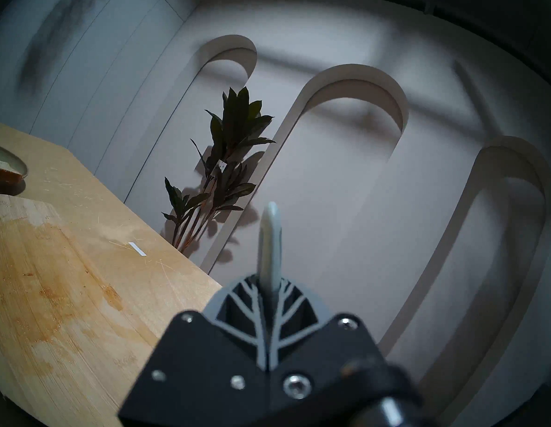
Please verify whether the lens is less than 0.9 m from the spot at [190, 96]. No.
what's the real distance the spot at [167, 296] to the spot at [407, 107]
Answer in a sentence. The 3D distance between the spot at [167, 296] and the spot at [407, 107] comes to 1.78 m.
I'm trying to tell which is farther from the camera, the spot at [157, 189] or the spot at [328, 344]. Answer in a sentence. Between the spot at [157, 189] and the spot at [328, 344], the one lying at greater depth is the spot at [157, 189].
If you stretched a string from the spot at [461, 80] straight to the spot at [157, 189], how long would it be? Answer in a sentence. The distance from the spot at [461, 80] to the spot at [157, 189] is 2.72 m.
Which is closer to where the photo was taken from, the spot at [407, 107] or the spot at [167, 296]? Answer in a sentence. Of the spot at [407, 107] and the spot at [167, 296], nearest the camera position is the spot at [167, 296].
